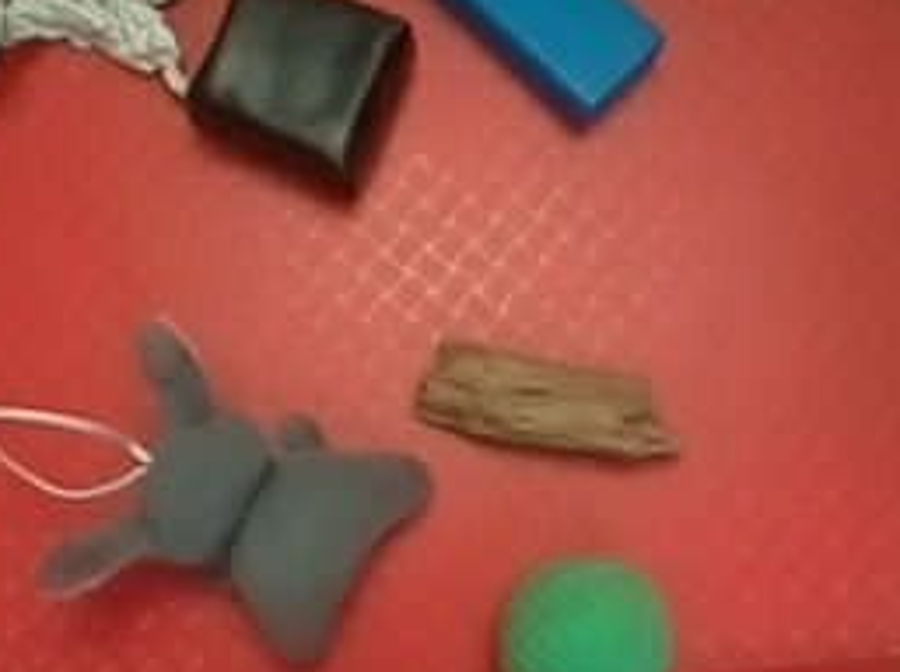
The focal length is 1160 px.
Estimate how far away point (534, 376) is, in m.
0.285
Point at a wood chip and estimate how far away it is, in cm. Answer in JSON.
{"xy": [548, 400], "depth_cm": 28.3}
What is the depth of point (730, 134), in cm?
30.6
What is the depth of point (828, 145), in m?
0.306
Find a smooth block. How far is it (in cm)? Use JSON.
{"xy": [541, 1], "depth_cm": 29.1}
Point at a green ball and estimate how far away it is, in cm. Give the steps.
Position in the image: (590, 645)
Edges: (499, 644), (674, 644)
Apparent size = 674 - 499 = 175 px
Physical size ≈ 4.1 cm
Depth = focal length · physical size / apparent size = 1160 · 4.1 / 175 = 27.2 cm
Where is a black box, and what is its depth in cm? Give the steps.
Position in the image: (306, 82)
Edges: (213, 40), (387, 114)
Apparent size = √((387 - 213)² + (114 - 40)²) = 189 px
Physical size ≈ 4.6 cm
Depth = focal length · physical size / apparent size = 1160 · 4.6 / 189 = 28.2 cm
